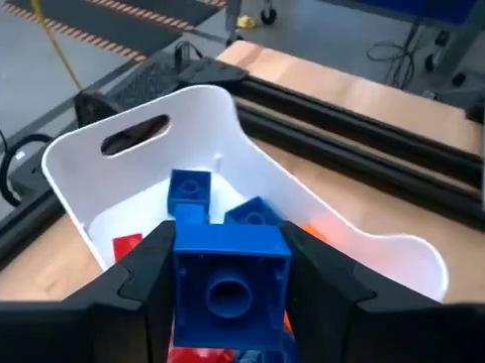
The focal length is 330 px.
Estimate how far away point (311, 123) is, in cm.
34.1
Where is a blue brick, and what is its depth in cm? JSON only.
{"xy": [188, 192], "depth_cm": 25.9}
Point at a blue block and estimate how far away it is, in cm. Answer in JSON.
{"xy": [230, 256], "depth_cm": 9.0}
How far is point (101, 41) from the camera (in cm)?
201.7
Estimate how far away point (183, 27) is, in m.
2.161
